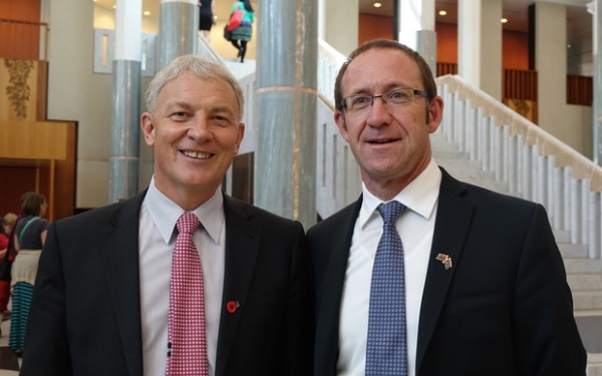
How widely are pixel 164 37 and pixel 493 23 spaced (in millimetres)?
10651

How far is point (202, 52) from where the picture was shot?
13.2 meters

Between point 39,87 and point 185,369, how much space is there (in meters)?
14.7

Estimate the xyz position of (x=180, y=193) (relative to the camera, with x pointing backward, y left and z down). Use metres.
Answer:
(-2.12, 0.36, 0.02)

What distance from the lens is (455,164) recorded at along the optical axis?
8945mm

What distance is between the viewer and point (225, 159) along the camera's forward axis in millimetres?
2131

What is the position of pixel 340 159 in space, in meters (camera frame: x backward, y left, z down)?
(-7.82, -0.44, -0.31)

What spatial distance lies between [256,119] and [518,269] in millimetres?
3658

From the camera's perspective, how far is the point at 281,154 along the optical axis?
518 centimetres

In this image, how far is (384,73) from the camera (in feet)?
7.03

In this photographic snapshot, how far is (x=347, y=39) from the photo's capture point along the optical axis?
57.5 ft

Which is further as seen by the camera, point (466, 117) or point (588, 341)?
point (466, 117)

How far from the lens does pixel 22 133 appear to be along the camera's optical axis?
49.2 feet

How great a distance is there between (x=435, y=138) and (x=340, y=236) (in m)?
7.75

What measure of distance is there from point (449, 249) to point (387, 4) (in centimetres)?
1825

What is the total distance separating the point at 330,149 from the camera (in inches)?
317

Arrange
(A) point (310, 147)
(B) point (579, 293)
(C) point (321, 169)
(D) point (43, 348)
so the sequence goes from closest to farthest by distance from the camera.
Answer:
1. (D) point (43, 348)
2. (A) point (310, 147)
3. (B) point (579, 293)
4. (C) point (321, 169)

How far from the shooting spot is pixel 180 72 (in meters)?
2.11

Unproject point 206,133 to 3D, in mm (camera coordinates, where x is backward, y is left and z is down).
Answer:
(-2045, 274, -156)

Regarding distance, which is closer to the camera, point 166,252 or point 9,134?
point 166,252

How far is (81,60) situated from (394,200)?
14697mm

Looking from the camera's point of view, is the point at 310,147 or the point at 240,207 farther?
the point at 310,147

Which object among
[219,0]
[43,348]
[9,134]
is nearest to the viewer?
[43,348]
